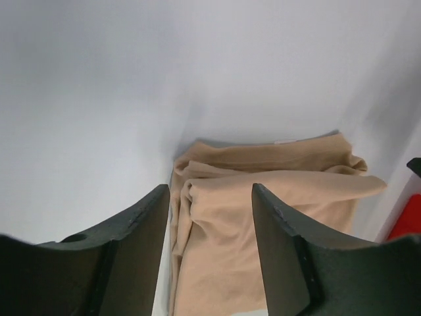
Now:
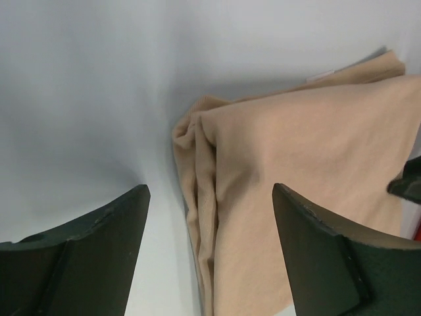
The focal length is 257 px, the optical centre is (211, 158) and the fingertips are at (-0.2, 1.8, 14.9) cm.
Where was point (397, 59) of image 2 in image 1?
[345, 140]
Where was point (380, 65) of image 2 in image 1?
[331, 142]
